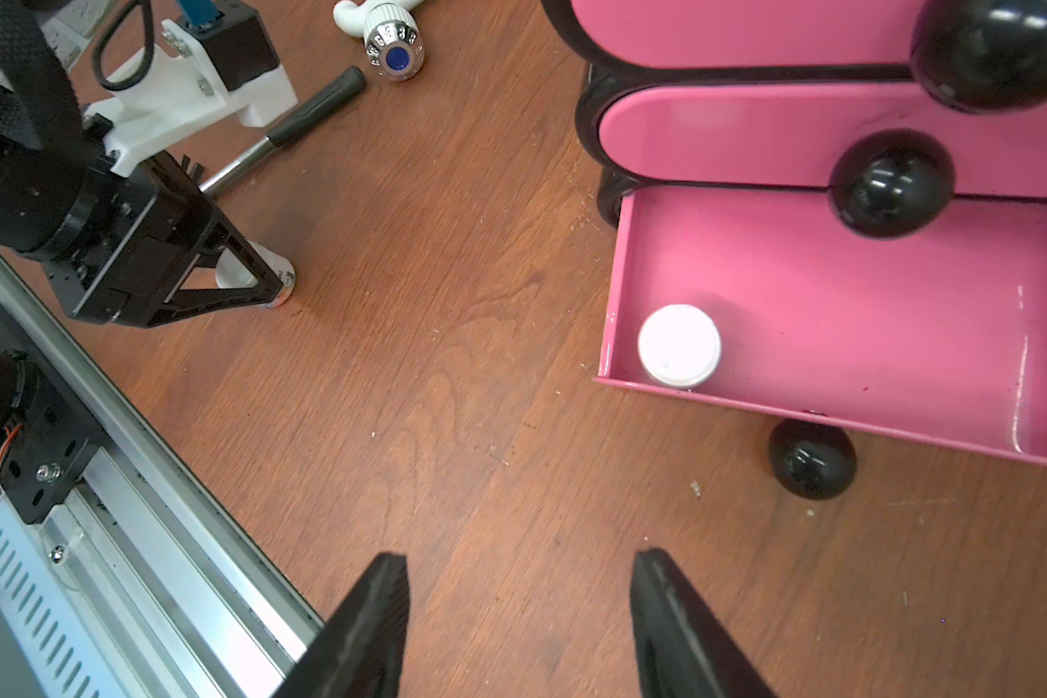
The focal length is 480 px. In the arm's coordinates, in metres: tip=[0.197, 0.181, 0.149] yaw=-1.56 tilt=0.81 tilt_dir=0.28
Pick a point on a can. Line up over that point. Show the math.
Can: pixel (244, 270)
Spot straight below the gripper: (610, 520)
Error right in the picture: about -0.208 m
Error up in the picture: about 0.125 m
Picture right, in the arm's axes = (cos(yaw), sin(yaw)) = (cos(-1.56), sin(-1.56)) = (0.011, -1.000)
Picture up, in the arm's axes = (-sin(yaw), cos(yaw)) = (1.000, 0.011)
Move = error right * picture right + error up * picture up = -0.208 * (0.011, -1.000) + 0.125 * (1.000, 0.011) = (0.123, 0.209) m
Goal = tip + move = (0.197, 0.181) + (0.123, 0.209) = (0.320, 0.390) m
Distance to move = sqrt(0.123^2 + 0.209^2) = 0.243 m
Lined up to begin with (within 0.02 m)? 0.243 >= 0.02, so no
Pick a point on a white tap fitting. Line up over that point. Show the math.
White tap fitting: pixel (401, 13)
Spot straight below the gripper: (610, 520)
Error right in the picture: about -0.125 m
Error up in the picture: about 0.292 m
Picture right, in the arm's axes = (cos(yaw), sin(yaw)) = (cos(-1.56), sin(-1.56)) = (0.011, -1.000)
Picture up, in the arm's axes = (-sin(yaw), cos(yaw)) = (1.000, 0.011)
Move = error right * picture right + error up * picture up = -0.125 * (0.011, -1.000) + 0.292 * (1.000, 0.011) = (0.291, 0.128) m
Goal = tip + move = (0.197, 0.181) + (0.291, 0.128) = (0.488, 0.309) m
Distance to move = sqrt(0.291^2 + 0.128^2) = 0.318 m
Lined up to begin with (within 0.02 m)? 0.318 >= 0.02, so no
